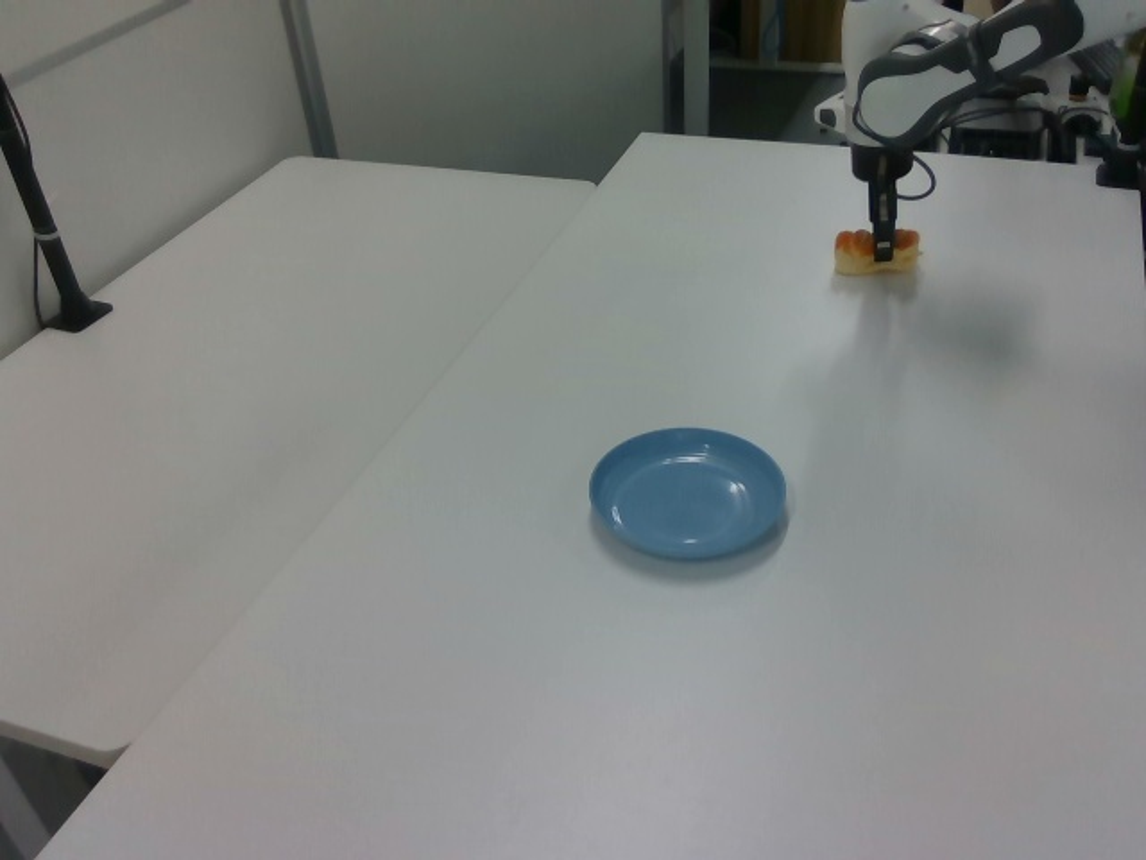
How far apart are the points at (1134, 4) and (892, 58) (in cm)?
24.0
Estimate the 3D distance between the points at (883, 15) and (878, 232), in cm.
27.4
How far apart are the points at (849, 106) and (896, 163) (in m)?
0.09
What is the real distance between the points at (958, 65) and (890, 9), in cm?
15.6
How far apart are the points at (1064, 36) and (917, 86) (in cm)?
15.2
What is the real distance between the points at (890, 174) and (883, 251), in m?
0.12
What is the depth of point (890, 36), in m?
1.24
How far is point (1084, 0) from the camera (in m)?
1.02
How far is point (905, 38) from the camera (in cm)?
123.7
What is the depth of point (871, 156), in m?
1.34
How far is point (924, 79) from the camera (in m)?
1.14
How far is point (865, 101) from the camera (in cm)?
118.9
